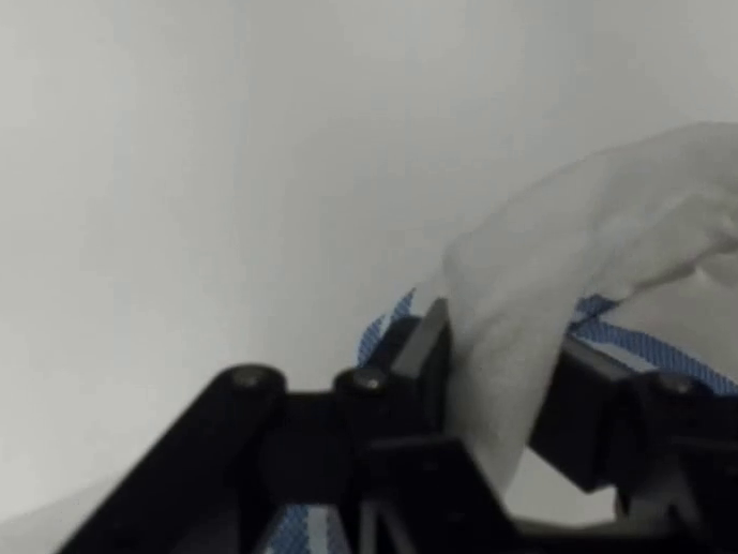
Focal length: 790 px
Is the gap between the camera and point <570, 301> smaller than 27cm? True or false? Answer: True.
